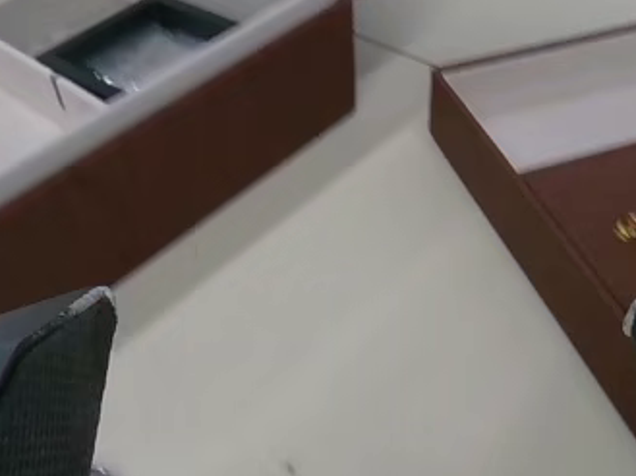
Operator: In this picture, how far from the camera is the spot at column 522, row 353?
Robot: About 8.8 in
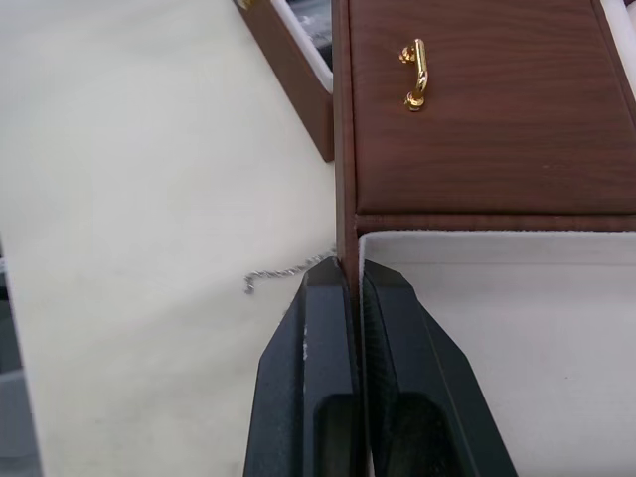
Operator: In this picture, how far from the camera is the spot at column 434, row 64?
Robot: About 4.1 in
